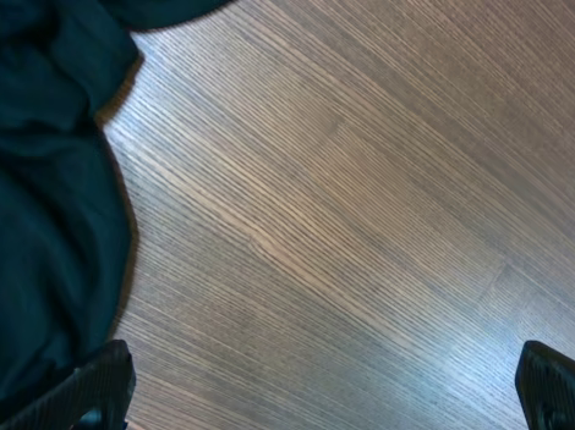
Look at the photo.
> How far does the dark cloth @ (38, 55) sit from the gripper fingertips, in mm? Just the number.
204
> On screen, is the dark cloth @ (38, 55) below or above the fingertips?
above
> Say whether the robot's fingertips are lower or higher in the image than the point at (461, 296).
lower
